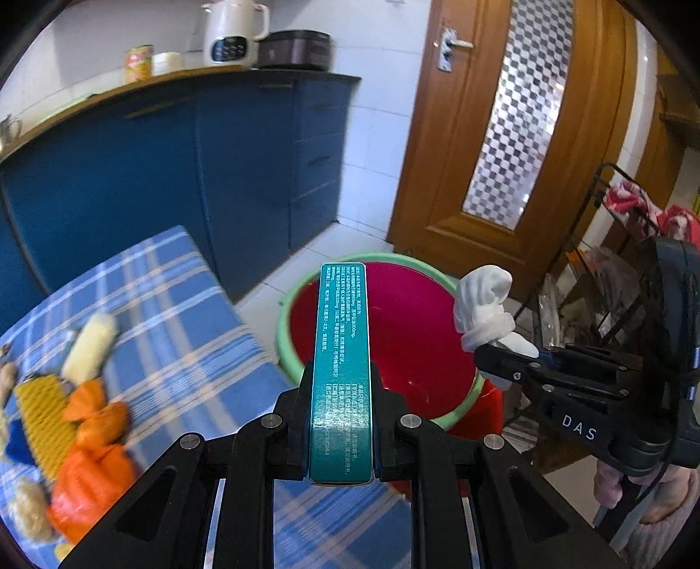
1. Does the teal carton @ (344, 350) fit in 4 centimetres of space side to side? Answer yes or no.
yes
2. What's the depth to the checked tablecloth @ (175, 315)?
24.0 centimetres
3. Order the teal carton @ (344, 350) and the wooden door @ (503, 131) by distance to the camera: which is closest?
the teal carton
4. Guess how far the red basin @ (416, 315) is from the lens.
40.2 centimetres
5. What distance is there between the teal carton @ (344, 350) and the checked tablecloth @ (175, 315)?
22.5 centimetres
